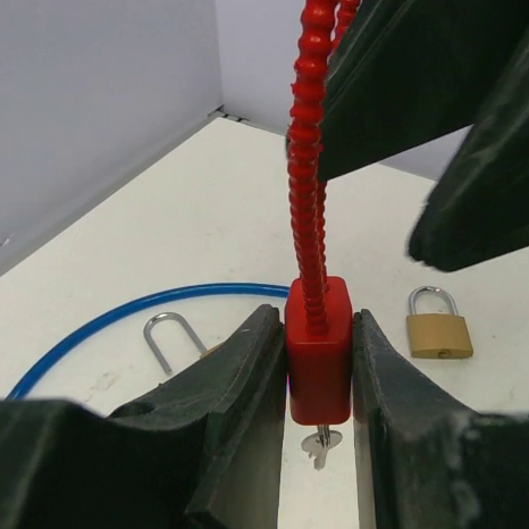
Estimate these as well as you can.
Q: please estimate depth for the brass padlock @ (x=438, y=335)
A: About 53.6cm.
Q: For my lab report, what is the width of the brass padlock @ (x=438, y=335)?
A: It's about 6.7cm across.
